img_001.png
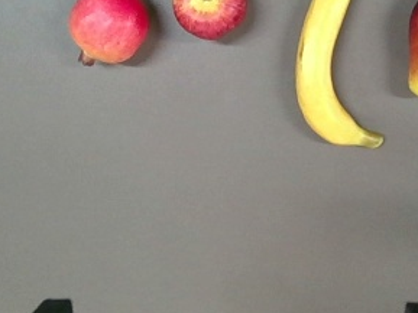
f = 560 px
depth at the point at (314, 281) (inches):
24.6
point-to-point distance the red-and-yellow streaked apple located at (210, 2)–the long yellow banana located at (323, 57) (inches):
4.8
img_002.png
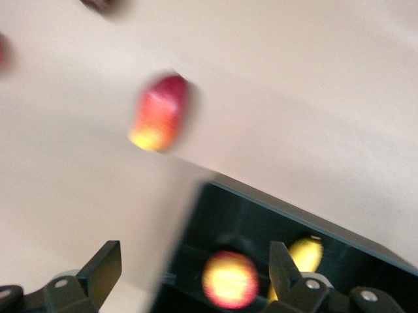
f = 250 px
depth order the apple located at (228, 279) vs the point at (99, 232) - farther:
point at (99, 232)
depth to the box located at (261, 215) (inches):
15.9
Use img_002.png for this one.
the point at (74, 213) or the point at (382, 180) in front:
point at (382, 180)
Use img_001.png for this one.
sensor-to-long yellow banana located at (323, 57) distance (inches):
21.4
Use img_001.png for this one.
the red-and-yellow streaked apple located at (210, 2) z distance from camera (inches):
20.7
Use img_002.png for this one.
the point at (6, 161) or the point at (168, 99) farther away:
point at (6, 161)
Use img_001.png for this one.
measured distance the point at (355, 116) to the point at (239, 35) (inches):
5.9
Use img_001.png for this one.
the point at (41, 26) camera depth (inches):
24.5
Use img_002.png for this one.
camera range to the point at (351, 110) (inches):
14.4
